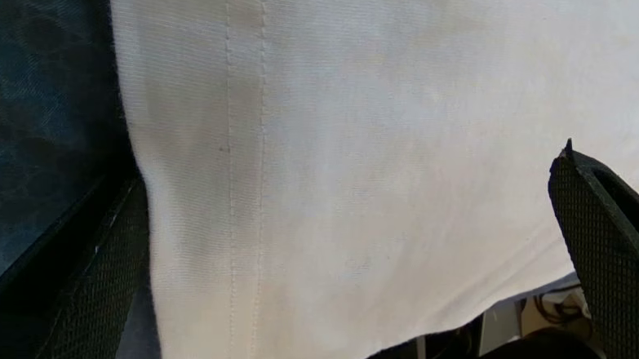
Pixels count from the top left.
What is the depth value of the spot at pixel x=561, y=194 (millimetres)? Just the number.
113
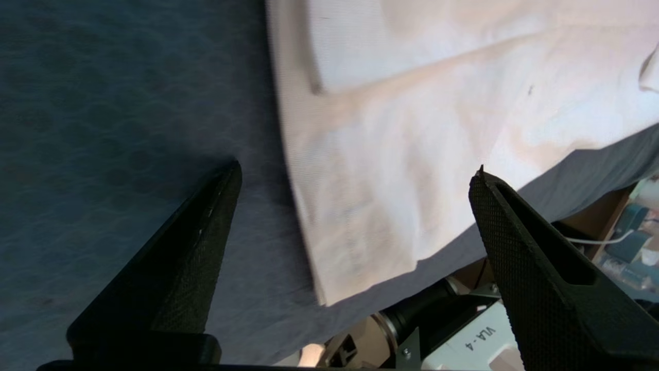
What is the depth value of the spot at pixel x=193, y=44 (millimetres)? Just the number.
87
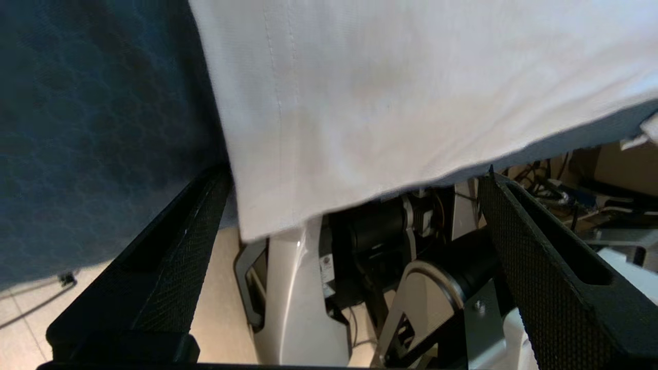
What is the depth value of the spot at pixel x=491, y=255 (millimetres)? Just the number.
426
